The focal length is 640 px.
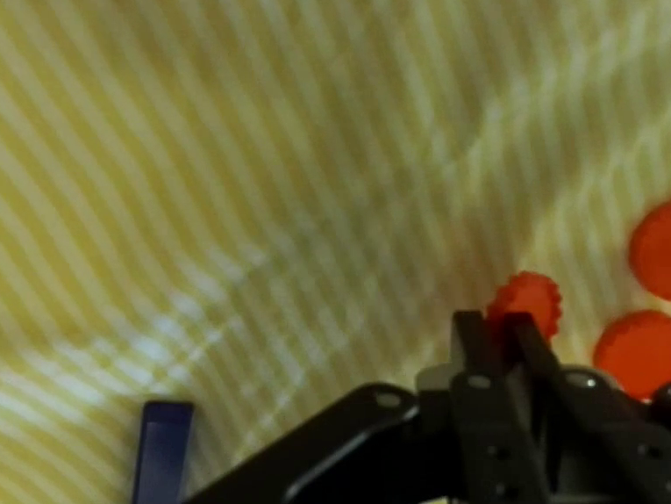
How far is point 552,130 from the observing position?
17.1 cm

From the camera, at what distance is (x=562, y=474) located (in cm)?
12.2

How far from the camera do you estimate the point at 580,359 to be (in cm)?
20.6

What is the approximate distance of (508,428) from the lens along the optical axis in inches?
4.02

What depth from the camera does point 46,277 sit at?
16.9 centimetres

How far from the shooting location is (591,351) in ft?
0.674

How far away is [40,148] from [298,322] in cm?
7.9

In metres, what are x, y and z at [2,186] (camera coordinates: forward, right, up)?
(0.159, -0.078, 0.015)

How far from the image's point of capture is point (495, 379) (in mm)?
125

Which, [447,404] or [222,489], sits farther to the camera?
[447,404]

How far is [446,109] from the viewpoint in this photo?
16.2 cm

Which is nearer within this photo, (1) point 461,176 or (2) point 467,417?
(2) point 467,417

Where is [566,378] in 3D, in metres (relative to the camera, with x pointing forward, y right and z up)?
(0.125, 0.046, -0.025)

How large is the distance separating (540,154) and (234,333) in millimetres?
100

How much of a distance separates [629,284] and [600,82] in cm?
6.7

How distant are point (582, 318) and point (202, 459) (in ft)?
0.424

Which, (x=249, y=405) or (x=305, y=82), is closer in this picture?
(x=305, y=82)
